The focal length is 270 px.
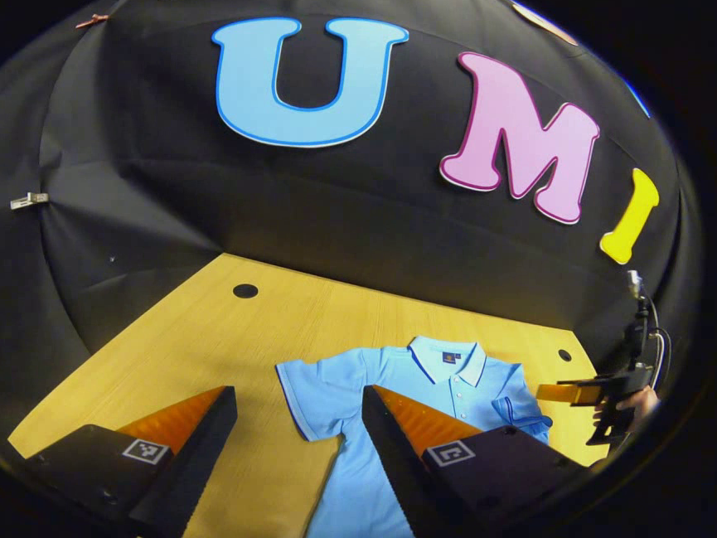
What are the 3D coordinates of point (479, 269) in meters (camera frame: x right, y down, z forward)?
(0.269, 0.001, 0.551)

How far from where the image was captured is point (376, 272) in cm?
60.5

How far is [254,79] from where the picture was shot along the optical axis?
0.312m

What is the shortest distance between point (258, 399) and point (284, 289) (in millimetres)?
310

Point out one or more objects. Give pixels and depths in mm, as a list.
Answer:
- desk [205, 332]: 391 mm

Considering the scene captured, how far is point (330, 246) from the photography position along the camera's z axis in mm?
565

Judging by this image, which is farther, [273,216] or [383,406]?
[273,216]

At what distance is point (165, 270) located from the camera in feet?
1.840

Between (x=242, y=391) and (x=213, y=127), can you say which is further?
(x=213, y=127)

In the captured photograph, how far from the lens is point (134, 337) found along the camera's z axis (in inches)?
12.36

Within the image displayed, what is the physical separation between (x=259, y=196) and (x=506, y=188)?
474 millimetres

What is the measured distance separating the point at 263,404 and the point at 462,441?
31.0 cm

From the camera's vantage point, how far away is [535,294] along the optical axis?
0.579 meters

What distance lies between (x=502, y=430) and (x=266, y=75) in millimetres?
527

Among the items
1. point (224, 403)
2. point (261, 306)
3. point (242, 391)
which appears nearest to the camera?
point (224, 403)

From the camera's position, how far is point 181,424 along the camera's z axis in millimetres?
80

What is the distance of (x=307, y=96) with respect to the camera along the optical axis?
0.339 meters

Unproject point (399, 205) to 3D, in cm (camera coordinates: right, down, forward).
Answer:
(7.6, -12.8, 46.8)
